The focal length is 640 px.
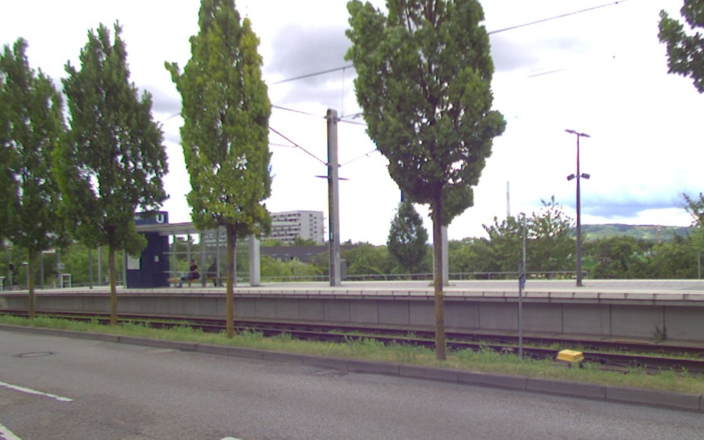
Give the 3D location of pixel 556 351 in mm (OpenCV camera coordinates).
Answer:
(3952, 2458, 11887)

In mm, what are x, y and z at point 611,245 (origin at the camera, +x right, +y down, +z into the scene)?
(17019, 1600, 40516)

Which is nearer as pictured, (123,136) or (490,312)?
(490,312)

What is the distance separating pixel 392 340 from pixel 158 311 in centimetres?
1616

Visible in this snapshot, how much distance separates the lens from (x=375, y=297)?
18.2 meters

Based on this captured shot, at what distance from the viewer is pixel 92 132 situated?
18.4m

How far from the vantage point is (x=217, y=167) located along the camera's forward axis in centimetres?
1454

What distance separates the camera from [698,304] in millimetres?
12187

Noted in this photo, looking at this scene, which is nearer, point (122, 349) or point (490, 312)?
point (122, 349)

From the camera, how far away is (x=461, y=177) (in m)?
10.1

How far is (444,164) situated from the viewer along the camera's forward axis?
10143mm

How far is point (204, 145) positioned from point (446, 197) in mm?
5968

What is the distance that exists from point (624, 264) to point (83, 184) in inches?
1336

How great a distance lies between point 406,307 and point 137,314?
15.8 meters

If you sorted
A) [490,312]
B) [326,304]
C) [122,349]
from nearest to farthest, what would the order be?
[122,349], [490,312], [326,304]

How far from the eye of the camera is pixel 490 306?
16277 mm

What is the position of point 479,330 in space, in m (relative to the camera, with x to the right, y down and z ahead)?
(3.35, 2.81, 16.44)

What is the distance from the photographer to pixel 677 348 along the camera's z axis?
11.8 metres

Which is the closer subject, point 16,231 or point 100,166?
point 100,166

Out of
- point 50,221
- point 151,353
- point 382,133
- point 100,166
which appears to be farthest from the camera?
point 50,221

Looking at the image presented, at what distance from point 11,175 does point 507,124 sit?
57.1 feet

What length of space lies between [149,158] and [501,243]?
19059mm

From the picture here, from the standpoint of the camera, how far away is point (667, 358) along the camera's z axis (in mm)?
10448
